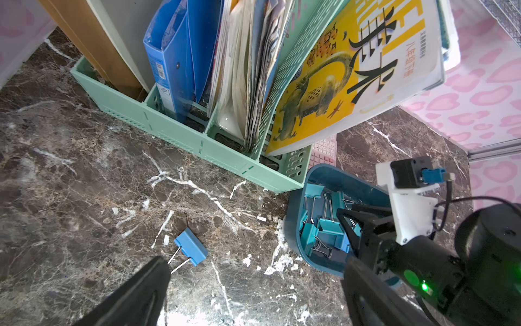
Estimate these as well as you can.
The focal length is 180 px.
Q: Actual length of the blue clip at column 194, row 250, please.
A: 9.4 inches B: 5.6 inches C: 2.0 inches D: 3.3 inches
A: C: 2.0 inches
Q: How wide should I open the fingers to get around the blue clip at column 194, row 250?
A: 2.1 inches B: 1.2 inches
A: B: 1.2 inches
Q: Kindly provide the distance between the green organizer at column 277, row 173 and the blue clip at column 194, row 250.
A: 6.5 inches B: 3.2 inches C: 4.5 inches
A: A: 6.5 inches
